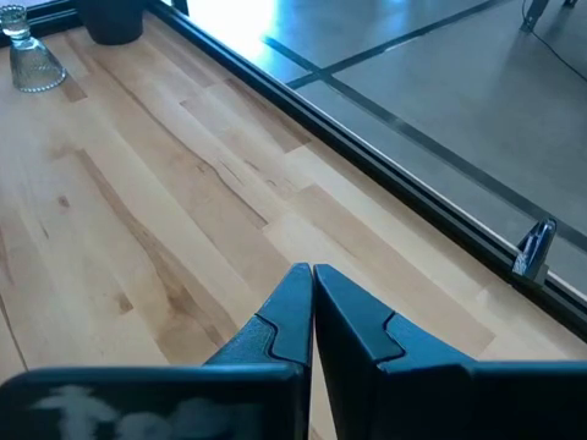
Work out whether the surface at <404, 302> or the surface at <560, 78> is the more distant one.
Probably the surface at <560, 78>.
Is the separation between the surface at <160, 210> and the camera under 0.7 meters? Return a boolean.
True
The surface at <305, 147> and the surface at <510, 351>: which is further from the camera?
The surface at <305, 147> is farther.
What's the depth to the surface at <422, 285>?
Roughly 0.359 meters.
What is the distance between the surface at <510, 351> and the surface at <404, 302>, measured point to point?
It comes to 0.090 meters.
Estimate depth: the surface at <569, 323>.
About 0.336 meters from the camera.
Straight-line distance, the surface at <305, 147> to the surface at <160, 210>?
roughly 0.182 meters
